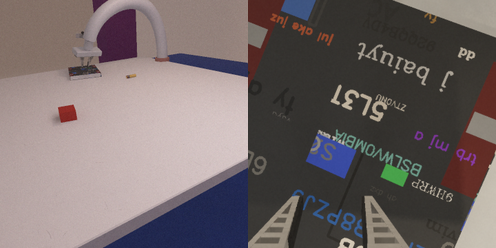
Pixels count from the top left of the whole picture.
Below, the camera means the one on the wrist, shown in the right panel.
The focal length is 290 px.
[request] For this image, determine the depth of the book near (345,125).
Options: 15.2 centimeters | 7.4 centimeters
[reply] 15.2 centimeters
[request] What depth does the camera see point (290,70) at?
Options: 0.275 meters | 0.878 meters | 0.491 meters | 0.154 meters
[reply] 0.154 meters
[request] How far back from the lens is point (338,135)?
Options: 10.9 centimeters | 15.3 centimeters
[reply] 15.3 centimeters
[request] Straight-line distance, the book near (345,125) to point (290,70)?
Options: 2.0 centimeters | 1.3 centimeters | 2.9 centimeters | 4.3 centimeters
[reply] 4.3 centimeters
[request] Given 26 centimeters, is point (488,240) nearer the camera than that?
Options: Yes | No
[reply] Yes
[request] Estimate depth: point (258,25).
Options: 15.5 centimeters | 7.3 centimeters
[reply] 15.5 centimeters
